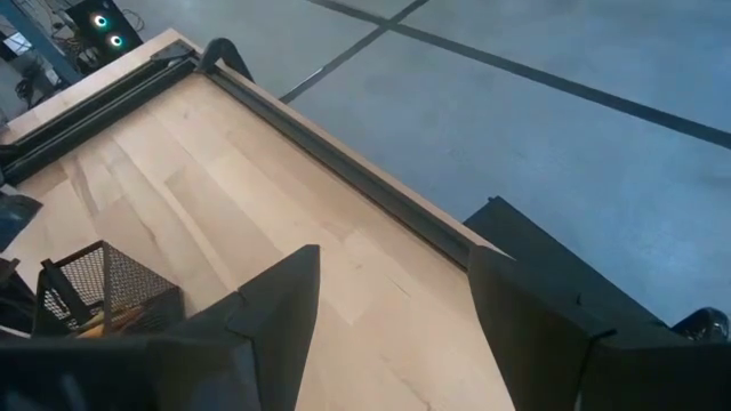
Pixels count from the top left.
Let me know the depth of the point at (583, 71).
1.619 m
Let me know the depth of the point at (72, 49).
2.161 m
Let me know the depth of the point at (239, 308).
0.066 m
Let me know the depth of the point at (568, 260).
0.643 m
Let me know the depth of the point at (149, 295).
0.324 m
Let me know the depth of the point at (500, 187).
1.354 m
